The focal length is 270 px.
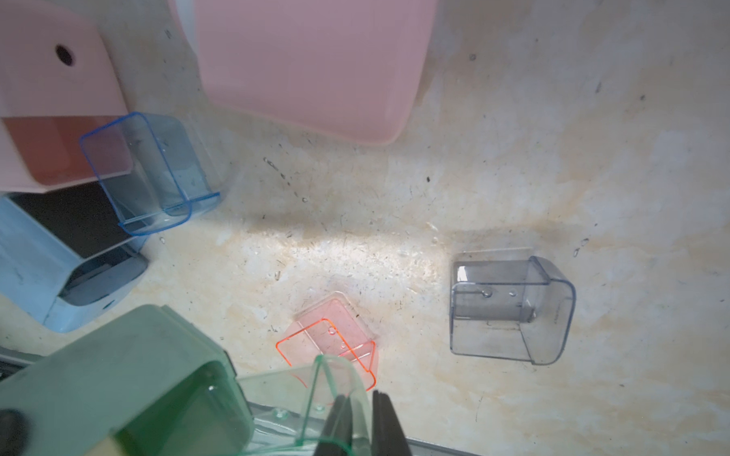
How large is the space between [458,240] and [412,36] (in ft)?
0.39

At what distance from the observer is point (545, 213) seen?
0.16 m

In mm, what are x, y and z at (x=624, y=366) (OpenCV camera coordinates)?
(180, 90, 184)

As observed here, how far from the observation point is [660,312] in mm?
167

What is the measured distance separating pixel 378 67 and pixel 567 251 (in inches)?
6.07

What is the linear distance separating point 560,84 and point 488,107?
32mm

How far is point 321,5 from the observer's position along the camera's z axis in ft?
0.24

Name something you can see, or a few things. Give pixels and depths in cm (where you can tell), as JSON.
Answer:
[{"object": "tabletop", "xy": [569, 155], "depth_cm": 14.4}, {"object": "blue sharpener", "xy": [35, 257]}, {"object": "grey tray", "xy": [510, 311], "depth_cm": 18.1}, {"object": "blue tray", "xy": [147, 171], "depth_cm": 17.9}, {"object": "orange tray", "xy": [329, 345], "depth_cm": 21.6}]

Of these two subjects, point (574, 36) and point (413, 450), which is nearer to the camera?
point (574, 36)

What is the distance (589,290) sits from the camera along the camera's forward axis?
0.17m

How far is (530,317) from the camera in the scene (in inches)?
7.12

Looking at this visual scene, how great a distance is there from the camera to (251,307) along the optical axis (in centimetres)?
21.4

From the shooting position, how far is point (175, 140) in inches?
6.68

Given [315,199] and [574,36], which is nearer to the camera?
[574,36]

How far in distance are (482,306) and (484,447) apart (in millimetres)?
150

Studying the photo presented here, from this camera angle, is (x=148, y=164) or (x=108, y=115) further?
(x=148, y=164)

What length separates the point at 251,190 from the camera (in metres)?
0.18

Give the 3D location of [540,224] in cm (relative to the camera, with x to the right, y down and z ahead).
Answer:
(10.2, -0.1, 15.8)
